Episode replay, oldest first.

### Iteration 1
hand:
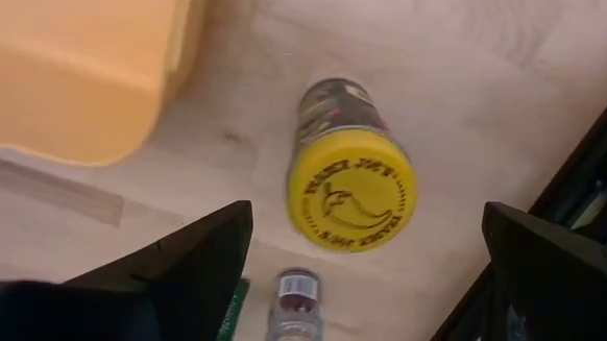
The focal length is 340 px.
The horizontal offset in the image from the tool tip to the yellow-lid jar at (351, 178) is 5 mm left.
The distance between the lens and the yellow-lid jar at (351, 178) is 119 mm.

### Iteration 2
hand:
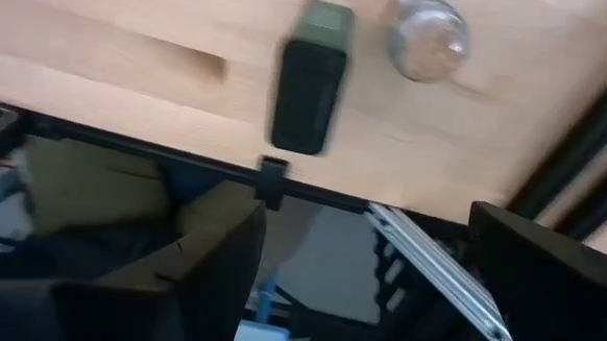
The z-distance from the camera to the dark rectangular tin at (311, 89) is 153 mm.

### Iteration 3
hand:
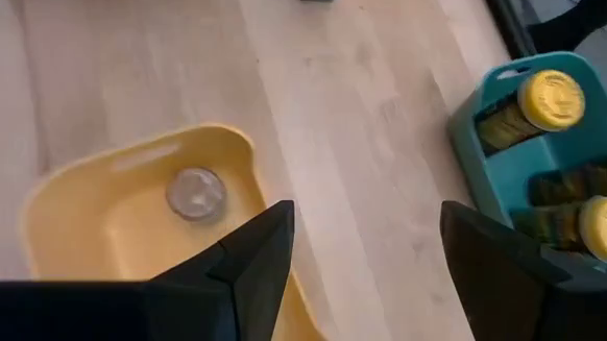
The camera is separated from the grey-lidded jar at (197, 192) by 237 mm.
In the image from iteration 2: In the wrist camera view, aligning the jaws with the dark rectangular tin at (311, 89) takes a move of 22 mm left and 29 mm up.
